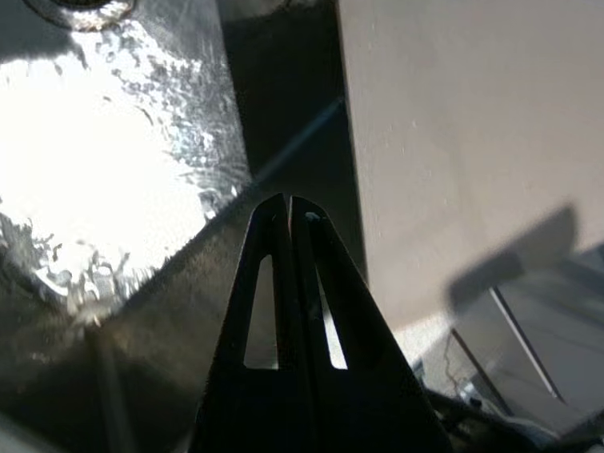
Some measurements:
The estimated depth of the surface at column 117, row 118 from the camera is 18.8 inches.
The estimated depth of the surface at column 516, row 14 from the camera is 15.8 inches.
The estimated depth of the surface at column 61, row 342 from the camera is 18.3 inches.
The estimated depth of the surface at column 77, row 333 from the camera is 19.9 inches.
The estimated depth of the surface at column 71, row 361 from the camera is 17.8 inches.
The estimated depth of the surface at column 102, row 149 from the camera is 18.9 inches.
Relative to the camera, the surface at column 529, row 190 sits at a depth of 17.8 inches.
